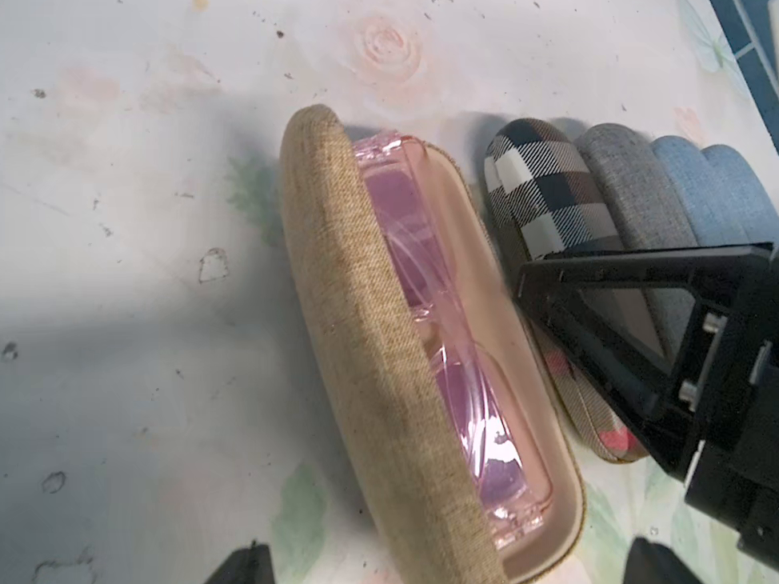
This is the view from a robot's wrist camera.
Q: would 0.091 meters of forward travel leave the gripper short of the grey case at (x=629, y=199)
A: yes
Q: which way to nudge the arm for the grey case at (x=629, y=199), left or right
A: right
